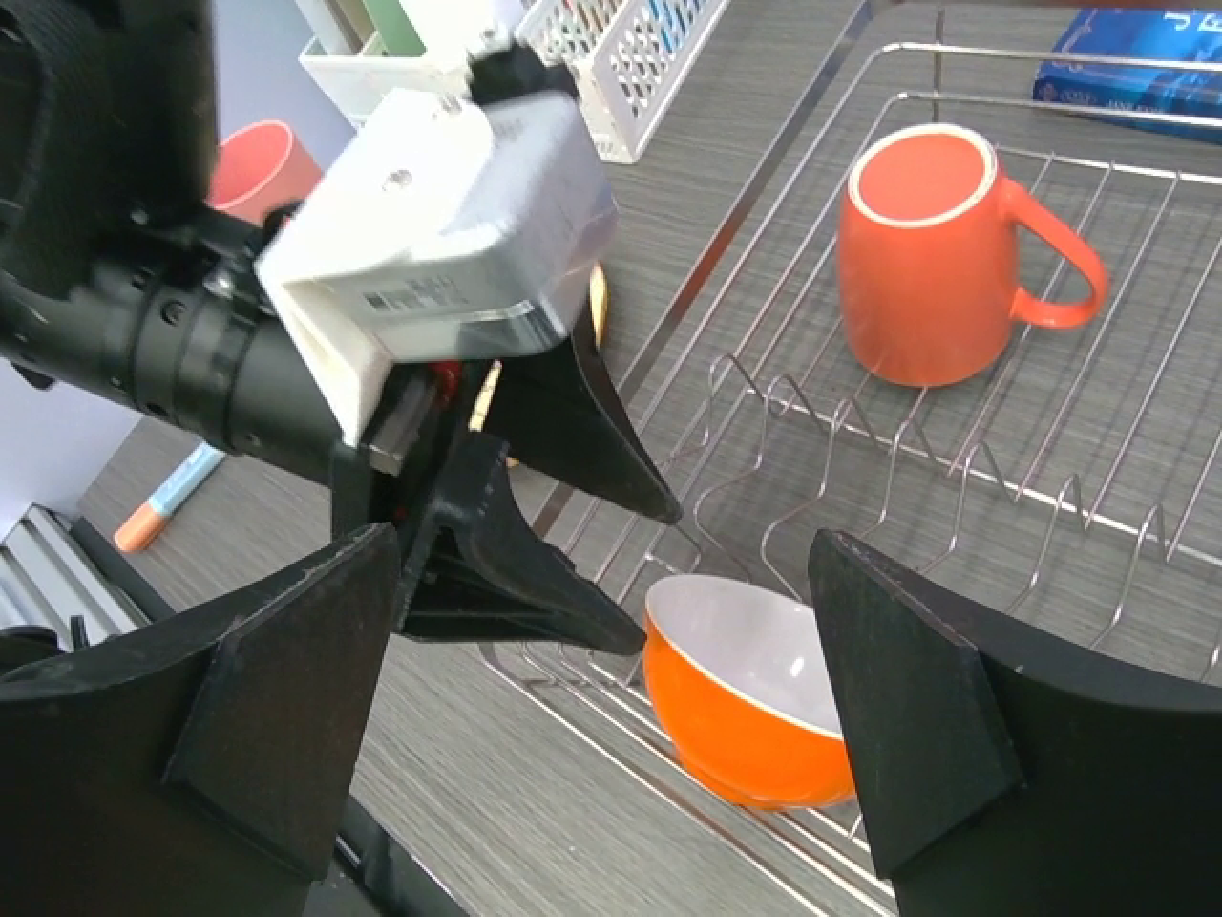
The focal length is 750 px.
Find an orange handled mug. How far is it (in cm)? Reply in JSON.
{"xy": [930, 218], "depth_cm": 29.2}
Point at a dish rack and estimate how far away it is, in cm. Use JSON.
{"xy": [1051, 486], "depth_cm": 35.7}
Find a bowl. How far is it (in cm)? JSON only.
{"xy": [736, 669], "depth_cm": 25.6}
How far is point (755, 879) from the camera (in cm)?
33.5
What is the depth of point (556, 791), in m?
0.386
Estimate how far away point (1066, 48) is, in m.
0.428
